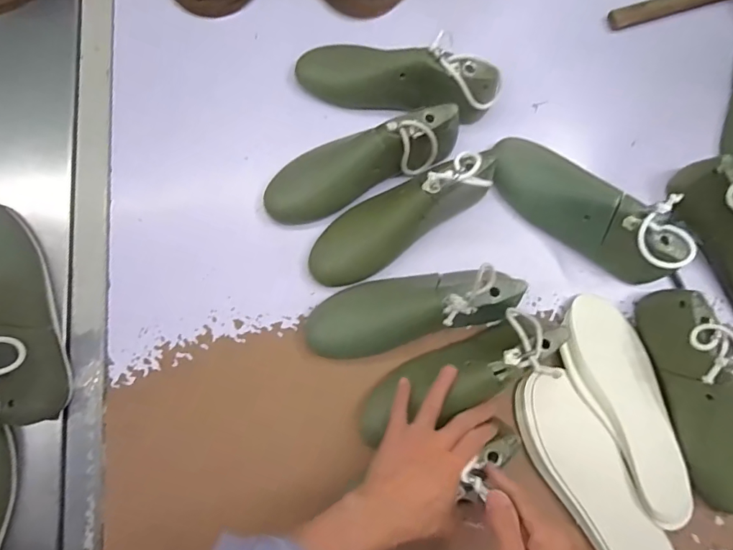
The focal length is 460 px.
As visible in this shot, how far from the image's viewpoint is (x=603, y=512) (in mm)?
501

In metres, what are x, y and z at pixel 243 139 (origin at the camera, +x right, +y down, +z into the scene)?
(-0.156, -0.171, 0.577)

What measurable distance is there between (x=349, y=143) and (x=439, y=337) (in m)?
0.243

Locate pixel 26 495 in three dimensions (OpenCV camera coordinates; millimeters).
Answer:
(-383, 248, 514)

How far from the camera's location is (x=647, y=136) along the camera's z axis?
599 mm

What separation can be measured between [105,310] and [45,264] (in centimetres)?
9.1

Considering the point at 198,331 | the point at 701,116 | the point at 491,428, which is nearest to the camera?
the point at 491,428

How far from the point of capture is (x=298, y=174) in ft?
1.777

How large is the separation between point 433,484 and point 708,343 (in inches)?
12.32

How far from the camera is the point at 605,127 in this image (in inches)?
23.82

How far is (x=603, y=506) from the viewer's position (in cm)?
50.2

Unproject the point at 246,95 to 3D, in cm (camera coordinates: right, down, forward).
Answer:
(-15.5, -23.0, 58.8)

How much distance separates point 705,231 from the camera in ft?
1.817

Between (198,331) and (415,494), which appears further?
(198,331)

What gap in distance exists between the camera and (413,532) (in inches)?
15.83

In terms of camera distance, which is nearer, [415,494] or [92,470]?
[415,494]

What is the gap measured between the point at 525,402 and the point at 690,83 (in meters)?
0.465

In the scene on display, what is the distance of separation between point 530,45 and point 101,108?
0.558m

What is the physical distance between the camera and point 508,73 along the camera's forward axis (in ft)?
1.999

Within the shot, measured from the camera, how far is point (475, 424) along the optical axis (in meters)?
0.469

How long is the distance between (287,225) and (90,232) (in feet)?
0.786

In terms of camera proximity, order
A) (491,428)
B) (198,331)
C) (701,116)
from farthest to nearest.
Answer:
1. (701,116)
2. (198,331)
3. (491,428)

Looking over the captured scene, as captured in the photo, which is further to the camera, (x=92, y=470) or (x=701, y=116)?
(x=701, y=116)
